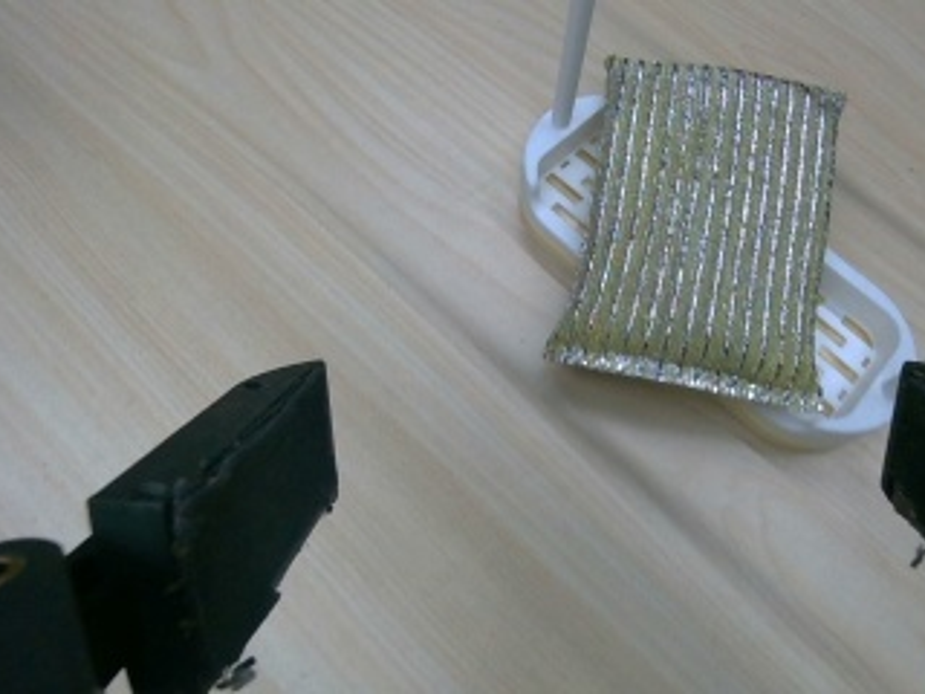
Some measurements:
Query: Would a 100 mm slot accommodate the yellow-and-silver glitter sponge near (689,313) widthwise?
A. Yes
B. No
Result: A
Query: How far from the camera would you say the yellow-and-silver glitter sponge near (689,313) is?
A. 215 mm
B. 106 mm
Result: A
